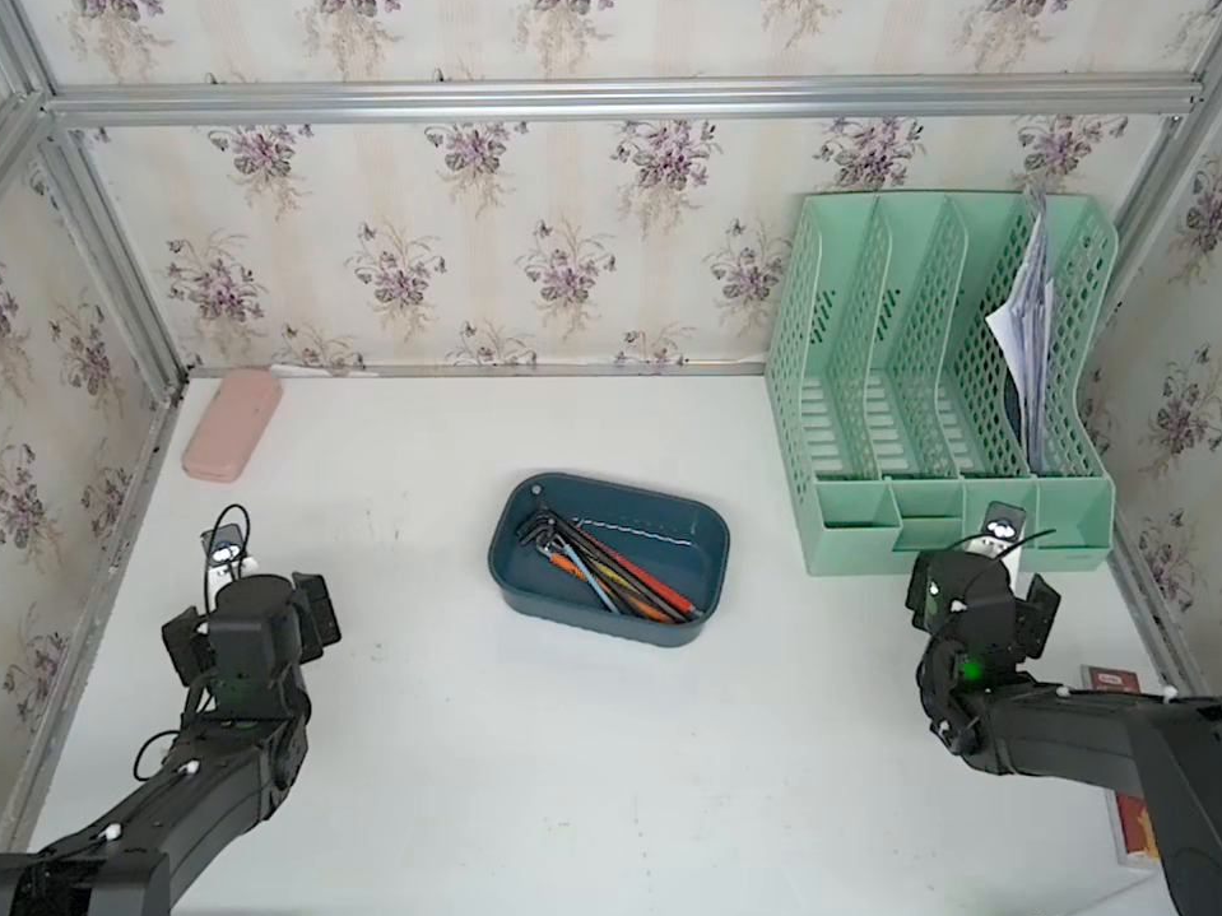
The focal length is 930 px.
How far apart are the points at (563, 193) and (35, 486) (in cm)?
66.0
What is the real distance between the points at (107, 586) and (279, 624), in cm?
49.4
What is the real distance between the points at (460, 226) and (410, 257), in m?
0.08
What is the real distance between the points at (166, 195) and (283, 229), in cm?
13.1
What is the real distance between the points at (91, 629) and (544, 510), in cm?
52.3
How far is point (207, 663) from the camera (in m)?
0.80
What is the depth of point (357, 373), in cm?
126.5
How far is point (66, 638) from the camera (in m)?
1.03
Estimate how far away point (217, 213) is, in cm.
108.9
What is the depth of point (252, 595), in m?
0.70
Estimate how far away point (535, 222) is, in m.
1.12
